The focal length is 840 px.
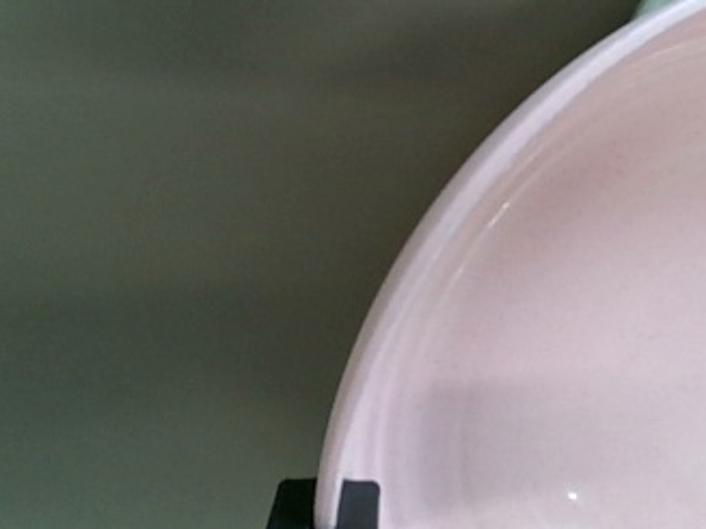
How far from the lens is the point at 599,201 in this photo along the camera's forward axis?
0.505 ft

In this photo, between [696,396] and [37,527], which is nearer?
[696,396]

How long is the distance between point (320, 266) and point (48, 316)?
0.083m

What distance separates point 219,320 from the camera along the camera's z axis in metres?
0.266

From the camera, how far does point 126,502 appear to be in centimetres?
29.0

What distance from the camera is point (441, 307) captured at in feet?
0.490

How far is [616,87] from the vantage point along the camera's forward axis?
13.9 cm

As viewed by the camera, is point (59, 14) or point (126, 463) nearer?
point (59, 14)

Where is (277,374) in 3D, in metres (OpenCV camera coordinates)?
(-0.025, 0.036, 0.279)

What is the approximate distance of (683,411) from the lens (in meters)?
0.179

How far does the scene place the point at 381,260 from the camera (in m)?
0.267

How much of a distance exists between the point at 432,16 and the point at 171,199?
9.2 cm

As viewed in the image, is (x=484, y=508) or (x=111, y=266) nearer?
(x=484, y=508)

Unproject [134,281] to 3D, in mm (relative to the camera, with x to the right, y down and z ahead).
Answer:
(-65, 5, 255)

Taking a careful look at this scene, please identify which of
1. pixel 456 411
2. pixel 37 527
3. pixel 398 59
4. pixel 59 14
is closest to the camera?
pixel 456 411

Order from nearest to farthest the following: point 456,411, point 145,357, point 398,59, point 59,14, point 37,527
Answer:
point 456,411, point 59,14, point 398,59, point 145,357, point 37,527

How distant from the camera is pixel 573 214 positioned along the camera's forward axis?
0.502 ft

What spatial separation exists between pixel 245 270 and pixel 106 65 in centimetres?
7.4

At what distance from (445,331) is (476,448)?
29mm

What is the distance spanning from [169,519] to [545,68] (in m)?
0.197

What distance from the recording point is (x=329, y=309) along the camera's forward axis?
27.2 centimetres

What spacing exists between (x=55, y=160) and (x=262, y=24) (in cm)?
6.9

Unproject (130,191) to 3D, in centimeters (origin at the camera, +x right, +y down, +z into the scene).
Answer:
(-6.4, -2.1, 24.2)
